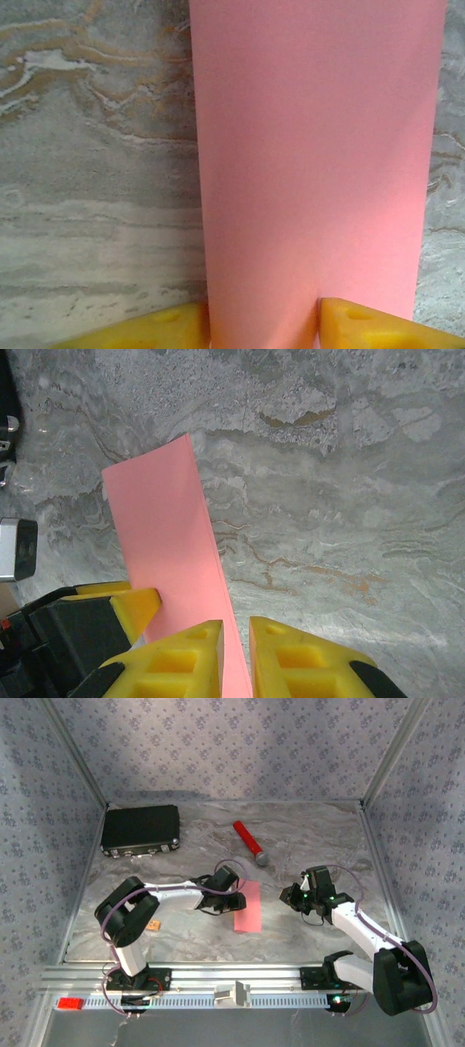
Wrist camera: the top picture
In the gripper frame, what's the up/down move from the current aim to the paper at <311, 155>? Report lengths in cm. Count down as positive.
-4.0
Is the gripper currently to the right of the paper at <311, 155>, so that it must move left? True or false?
false
Quick check: fingertips to the paper at <311, 155>, along the approach axis, how far? Report lengths in cm.
1.9
